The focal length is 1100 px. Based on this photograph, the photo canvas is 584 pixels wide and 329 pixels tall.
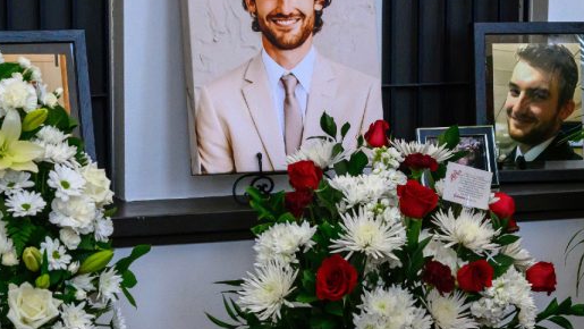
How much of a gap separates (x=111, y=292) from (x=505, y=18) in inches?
82.7

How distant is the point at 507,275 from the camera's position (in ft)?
8.32

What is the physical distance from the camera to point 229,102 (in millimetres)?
3392

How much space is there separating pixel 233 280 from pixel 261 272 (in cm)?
51

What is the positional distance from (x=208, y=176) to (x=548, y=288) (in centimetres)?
130

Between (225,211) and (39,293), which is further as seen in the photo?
(225,211)

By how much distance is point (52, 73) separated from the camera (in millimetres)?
3166

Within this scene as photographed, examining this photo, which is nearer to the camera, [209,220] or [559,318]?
[559,318]

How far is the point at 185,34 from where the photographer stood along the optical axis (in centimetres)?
338

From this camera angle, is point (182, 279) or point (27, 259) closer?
point (27, 259)

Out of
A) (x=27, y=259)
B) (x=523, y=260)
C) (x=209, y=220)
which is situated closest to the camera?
(x=27, y=259)

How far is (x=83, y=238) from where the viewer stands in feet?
7.52

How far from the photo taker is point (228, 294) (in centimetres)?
331

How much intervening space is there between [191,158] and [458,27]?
1.09 meters

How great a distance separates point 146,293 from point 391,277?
0.97 metres

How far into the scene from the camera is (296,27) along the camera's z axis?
137 inches

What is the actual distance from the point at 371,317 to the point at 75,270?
25.0 inches

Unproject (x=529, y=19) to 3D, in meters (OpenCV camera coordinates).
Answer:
(0.84, -0.51, 3.87)

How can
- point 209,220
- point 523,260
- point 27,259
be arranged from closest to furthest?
point 27,259 < point 523,260 < point 209,220

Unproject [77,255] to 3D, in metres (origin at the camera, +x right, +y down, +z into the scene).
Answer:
(-0.44, 0.19, 2.29)

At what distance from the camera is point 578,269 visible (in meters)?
3.51

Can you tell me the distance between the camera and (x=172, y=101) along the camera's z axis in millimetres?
3440

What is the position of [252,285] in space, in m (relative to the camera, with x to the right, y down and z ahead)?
(-0.09, 0.27, 2.51)
